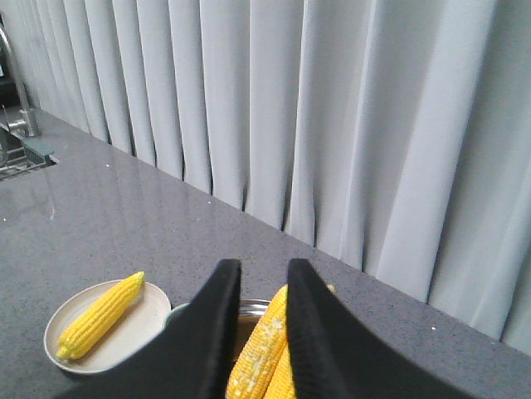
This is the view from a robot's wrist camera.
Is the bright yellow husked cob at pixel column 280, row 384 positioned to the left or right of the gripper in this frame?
Relative to the gripper, the bright yellow husked cob at pixel column 280, row 384 is on the right.
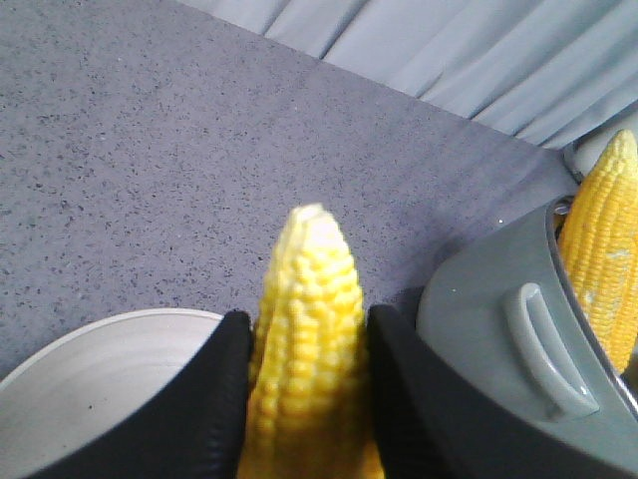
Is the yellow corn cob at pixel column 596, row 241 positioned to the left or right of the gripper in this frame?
Relative to the gripper, the yellow corn cob at pixel column 596, row 241 is on the right.
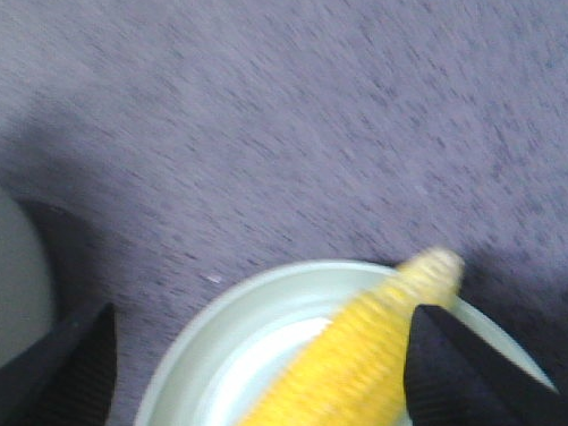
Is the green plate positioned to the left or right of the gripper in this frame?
Relative to the gripper, the green plate is on the left.
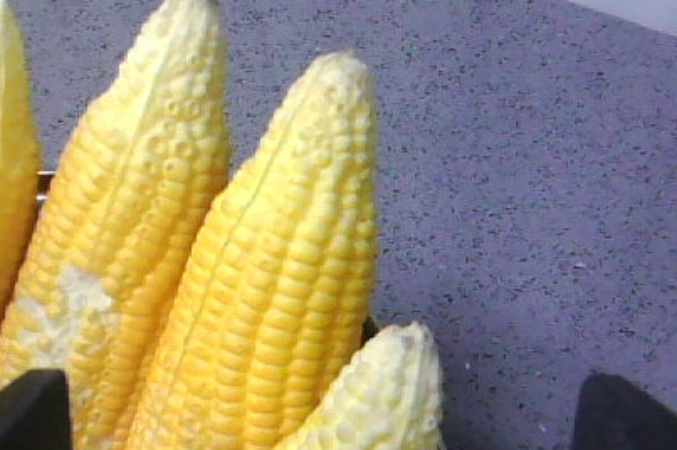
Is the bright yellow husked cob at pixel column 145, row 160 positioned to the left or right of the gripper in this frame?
Relative to the gripper, the bright yellow husked cob at pixel column 145, row 160 is on the left.
